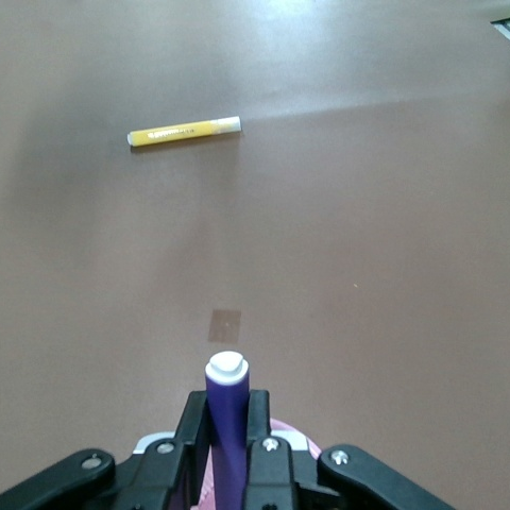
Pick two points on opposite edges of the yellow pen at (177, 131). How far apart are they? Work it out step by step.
Actual span ~ 13.6 cm
Opposite edges: (127, 139), (239, 123)
Span in the image = sqrt((239 - 127)**2 + (139 - 123)**2) = 113 px
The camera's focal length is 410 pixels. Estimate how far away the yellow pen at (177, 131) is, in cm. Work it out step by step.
Distance = focal length * actual span / span in the image = 410 * 13.6 / 113 = 49.3 cm
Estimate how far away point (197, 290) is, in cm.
36.4
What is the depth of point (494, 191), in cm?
42.2
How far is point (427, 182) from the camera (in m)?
0.435
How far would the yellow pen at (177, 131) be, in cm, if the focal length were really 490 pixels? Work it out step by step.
Distance = focal length * actual span / span in the image = 490 * 13.6 / 113 = 59.0 cm
